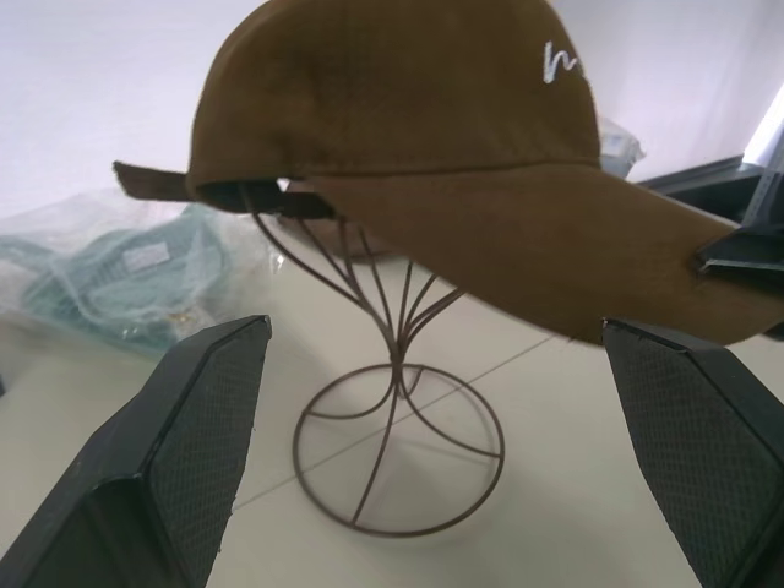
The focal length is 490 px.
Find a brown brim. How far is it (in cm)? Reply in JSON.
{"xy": [567, 248], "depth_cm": 14.1}
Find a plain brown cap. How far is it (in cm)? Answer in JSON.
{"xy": [436, 119], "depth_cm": 15.8}
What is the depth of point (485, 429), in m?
0.371
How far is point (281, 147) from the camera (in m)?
0.153
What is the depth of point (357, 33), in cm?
15.1
